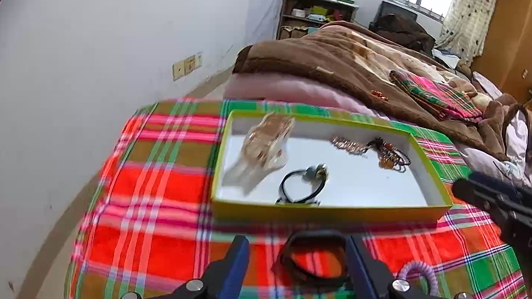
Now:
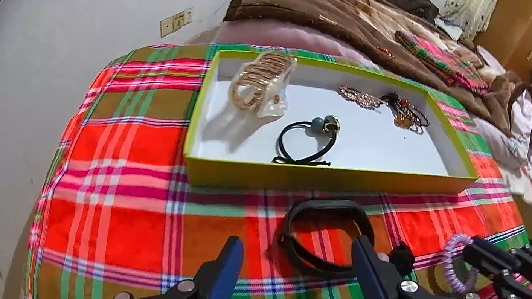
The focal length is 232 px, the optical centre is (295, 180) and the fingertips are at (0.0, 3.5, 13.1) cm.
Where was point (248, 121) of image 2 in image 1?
[257, 172]
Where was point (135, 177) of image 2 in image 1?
[170, 211]
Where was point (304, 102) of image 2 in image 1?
[302, 153]
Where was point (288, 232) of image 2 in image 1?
[287, 253]
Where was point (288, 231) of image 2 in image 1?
[287, 253]
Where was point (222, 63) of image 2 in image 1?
[235, 121]
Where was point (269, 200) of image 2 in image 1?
[274, 232]
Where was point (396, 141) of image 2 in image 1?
[379, 181]
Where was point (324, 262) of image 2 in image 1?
[315, 276]
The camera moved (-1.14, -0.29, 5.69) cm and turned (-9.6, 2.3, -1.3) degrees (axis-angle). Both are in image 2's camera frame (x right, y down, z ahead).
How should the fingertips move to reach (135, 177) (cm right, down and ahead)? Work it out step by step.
In image 1: (170, 211)
Lens distortion: too large to triangulate
Estimated depth ≈ 14.4 cm
Right of the camera ≈ -12.0 cm
Down from the camera ≈ -0.3 cm
Offset = (right, down, depth) − fingertips = (-12.0, -0.3, 14.4) − (0.0, 3.5, 13.1) = (-12.0, -3.8, 1.3) cm
If I closed now, would that point be between the fingertips? no
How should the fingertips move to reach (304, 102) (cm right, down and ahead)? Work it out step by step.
In image 1: (302, 153)
Lens distortion: too large to triangulate
Estimated depth ≈ 23.4 cm
Right of the camera ≈ 0.9 cm
Down from the camera ≈ -8.2 cm
Offset = (right, down, depth) − fingertips = (0.9, -8.2, 23.4) − (0.0, 3.5, 13.1) = (0.9, -11.7, 10.3) cm
If I closed now, would that point be between the fingertips? no
